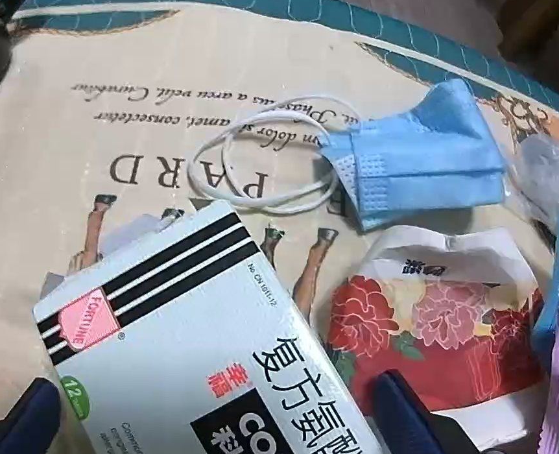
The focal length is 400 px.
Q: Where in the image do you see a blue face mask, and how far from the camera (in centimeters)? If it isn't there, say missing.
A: (417,159), 14.2 cm
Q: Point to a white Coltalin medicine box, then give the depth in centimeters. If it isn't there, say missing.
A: (216,425), 9.1 cm
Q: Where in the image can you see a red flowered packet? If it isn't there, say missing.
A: (430,341)
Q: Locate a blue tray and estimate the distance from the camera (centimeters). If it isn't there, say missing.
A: missing
